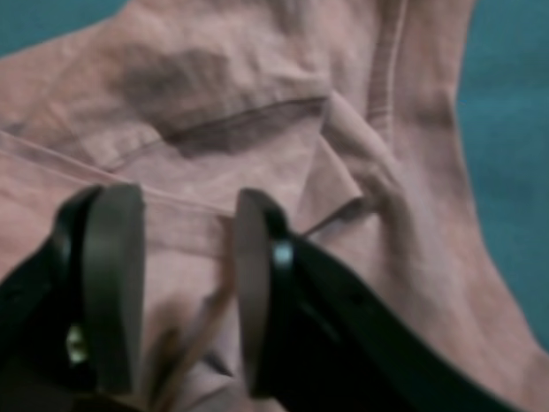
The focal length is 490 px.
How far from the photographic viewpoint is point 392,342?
73mm

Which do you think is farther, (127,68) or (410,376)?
(127,68)

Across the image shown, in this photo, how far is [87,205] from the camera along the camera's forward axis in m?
0.088

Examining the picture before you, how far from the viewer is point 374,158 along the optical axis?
170 mm

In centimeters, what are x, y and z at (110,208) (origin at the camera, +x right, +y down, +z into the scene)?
(-3.1, 0.0, 8.8)

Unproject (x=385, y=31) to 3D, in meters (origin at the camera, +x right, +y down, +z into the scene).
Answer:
(0.037, -0.060, 0.184)

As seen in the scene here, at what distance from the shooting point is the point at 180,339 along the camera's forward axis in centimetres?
16.3

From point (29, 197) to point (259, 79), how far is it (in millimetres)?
94

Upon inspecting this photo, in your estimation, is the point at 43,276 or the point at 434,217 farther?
the point at 434,217

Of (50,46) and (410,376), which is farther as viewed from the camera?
(50,46)

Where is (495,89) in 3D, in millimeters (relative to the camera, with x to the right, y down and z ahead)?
(72, -38, 183)

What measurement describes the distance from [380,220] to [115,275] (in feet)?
0.348

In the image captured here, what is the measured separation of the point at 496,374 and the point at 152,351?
4.27 inches

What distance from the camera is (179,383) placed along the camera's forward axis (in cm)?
16.0

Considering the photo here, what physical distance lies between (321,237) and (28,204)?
0.353 feet

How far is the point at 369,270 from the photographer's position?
16.5cm

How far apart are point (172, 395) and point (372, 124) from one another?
116 millimetres

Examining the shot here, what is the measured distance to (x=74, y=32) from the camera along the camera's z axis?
0.205m

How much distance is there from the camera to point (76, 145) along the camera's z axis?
6.92 inches

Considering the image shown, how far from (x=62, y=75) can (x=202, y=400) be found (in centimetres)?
13.0

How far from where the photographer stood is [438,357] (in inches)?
2.80
